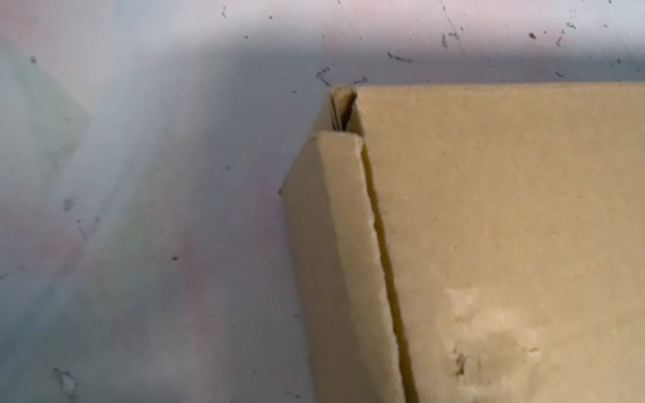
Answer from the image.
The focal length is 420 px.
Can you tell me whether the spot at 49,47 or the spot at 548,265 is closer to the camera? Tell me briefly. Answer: the spot at 548,265
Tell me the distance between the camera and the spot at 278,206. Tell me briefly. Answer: About 13.6 centimeters from the camera.
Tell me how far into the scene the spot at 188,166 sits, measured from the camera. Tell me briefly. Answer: Around 13.1 centimeters.
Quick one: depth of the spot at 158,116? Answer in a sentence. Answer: The depth is 13.2 centimeters.
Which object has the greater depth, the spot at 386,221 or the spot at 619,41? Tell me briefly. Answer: Looks like the spot at 619,41.
